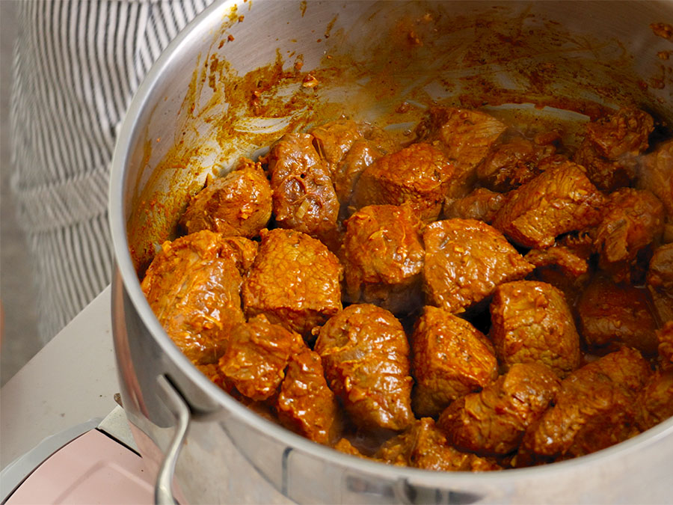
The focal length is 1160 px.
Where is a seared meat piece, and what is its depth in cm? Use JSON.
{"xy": [196, 295], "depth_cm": 42.7}
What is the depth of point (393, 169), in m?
0.484
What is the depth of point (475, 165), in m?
0.498
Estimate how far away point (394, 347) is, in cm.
43.1
